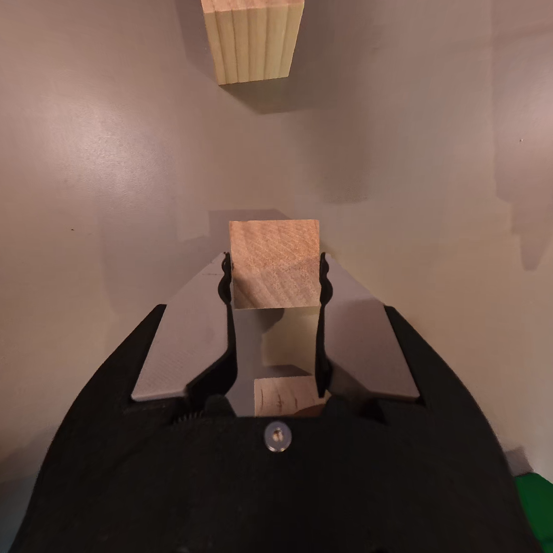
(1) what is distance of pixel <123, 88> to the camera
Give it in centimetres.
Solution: 15.5 cm
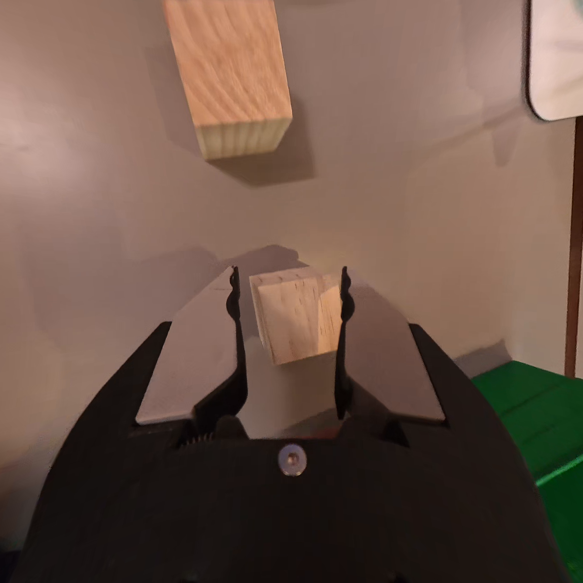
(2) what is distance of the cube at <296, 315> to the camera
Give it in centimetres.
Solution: 13.9 cm
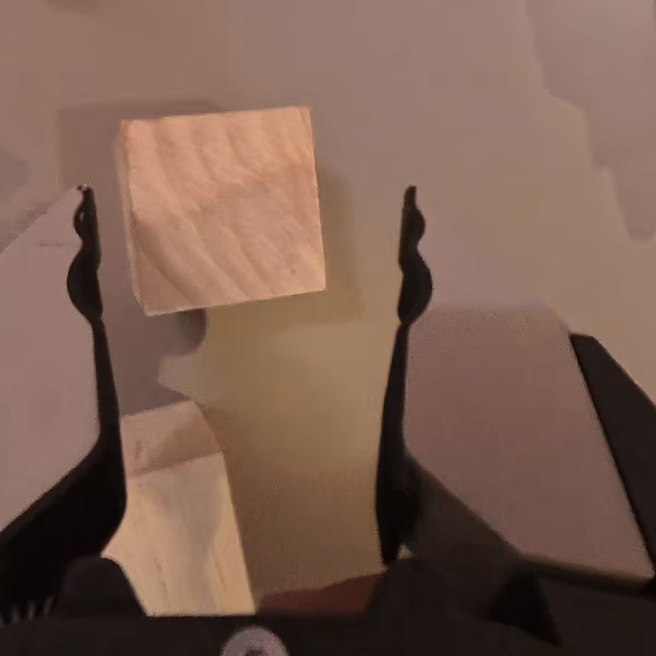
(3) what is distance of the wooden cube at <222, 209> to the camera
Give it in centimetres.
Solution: 15.3 cm
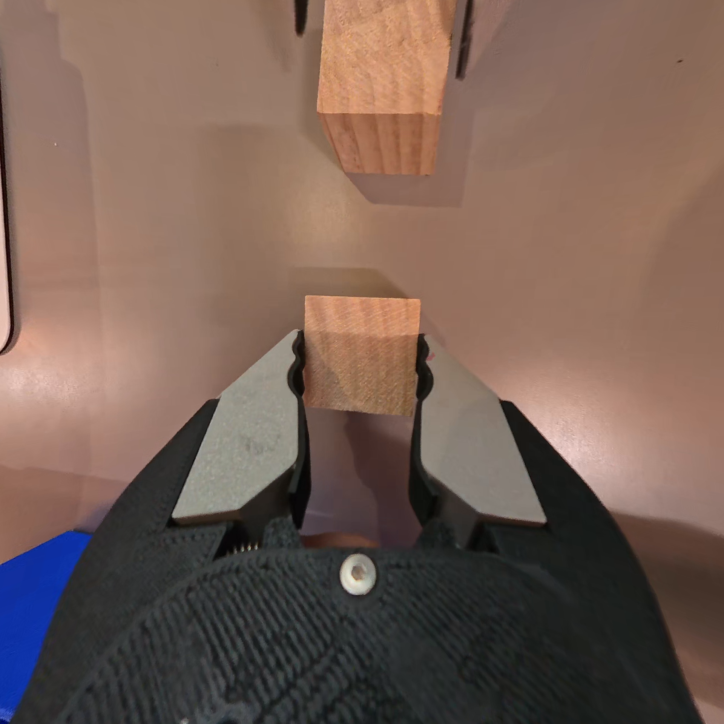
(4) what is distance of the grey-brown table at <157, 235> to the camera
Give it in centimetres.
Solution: 19.6 cm
